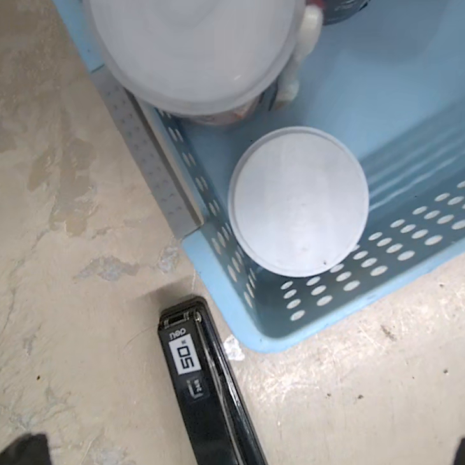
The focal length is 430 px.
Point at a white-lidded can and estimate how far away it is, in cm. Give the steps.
Location: (298, 186)
Endpoints: (229, 197), (368, 206)
Apparent span = sqrt((368 - 229)**2 + (206 - 197)**2) = 139 px
Real span ~ 6.4 cm
Depth = focal length * real span / apparent span = 430 * 6.4 / 139 = 19.8 cm
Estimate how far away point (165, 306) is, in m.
0.28
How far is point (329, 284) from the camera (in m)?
0.22
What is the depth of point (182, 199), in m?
0.19
